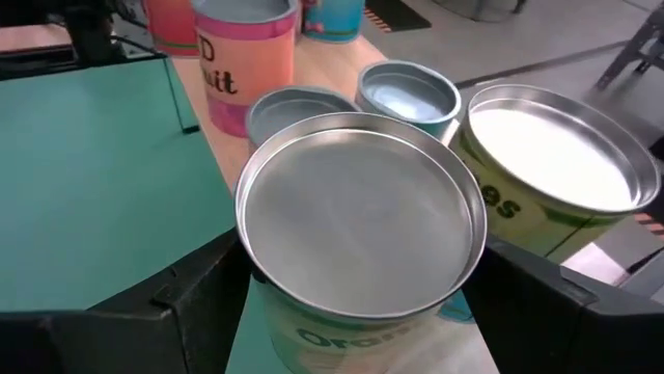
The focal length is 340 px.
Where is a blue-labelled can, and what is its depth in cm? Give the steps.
Pixel: (333, 16)
Endpoints: (304, 21), (360, 21)
Apparent size = 360 − 304 = 56 px
True size ≈ 5.7 cm
Depth = focal length × true size ÷ apparent size = 340 × 5.7 ÷ 56 = 34.6 cm
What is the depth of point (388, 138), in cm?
10.8
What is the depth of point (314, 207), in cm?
9.2
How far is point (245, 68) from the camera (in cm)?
20.3
